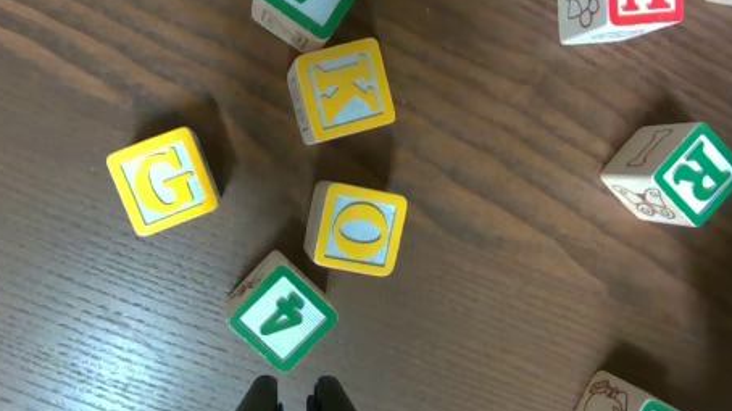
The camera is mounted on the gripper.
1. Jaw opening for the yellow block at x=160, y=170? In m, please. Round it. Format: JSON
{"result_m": 0.03}
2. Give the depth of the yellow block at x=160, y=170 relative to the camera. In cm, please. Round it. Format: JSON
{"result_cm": 18}
